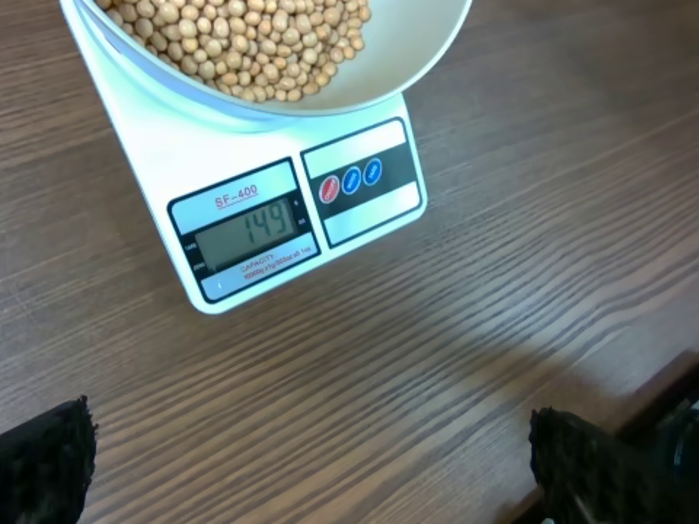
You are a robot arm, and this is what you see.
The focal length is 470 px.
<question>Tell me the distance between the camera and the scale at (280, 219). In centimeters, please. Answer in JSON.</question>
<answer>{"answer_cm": 24.6}</answer>
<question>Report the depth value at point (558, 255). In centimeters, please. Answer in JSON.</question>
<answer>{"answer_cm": 36.8}</answer>
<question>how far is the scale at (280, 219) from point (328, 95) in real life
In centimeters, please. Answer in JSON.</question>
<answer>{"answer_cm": 6.8}</answer>
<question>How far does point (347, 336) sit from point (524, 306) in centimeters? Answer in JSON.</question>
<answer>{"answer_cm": 14.7}</answer>
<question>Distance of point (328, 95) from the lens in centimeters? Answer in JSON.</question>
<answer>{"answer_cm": 21.0}</answer>
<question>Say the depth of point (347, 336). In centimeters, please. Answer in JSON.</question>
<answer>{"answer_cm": 28.9}</answer>
